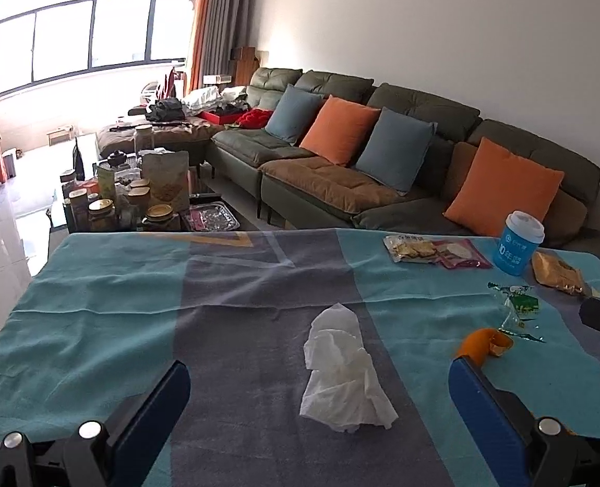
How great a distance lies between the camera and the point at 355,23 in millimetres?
2060

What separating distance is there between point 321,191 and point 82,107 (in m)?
4.367

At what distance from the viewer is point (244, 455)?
6.22 inches

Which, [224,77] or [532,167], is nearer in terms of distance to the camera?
[532,167]

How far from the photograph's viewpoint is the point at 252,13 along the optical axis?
3120 millimetres

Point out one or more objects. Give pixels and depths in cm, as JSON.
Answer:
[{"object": "crumpled white tissue", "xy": [345, 376], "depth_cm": 19.0}]

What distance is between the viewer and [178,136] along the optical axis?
213.0 centimetres

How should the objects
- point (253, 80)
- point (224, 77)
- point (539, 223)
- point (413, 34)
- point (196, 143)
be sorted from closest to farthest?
1. point (539, 223)
2. point (413, 34)
3. point (196, 143)
4. point (253, 80)
5. point (224, 77)

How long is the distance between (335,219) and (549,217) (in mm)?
939

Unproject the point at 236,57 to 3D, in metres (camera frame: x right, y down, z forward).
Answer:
(-0.750, -2.151, 3.196)

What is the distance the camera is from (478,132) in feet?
4.577

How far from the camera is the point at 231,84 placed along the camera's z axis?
3.249m

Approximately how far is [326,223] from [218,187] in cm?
119.1

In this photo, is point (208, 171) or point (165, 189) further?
point (208, 171)

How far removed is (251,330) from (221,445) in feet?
0.333

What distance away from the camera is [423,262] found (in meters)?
0.364

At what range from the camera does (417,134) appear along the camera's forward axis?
141.0cm

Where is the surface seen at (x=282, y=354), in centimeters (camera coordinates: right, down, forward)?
(-1.4, 8.3, 23.1)
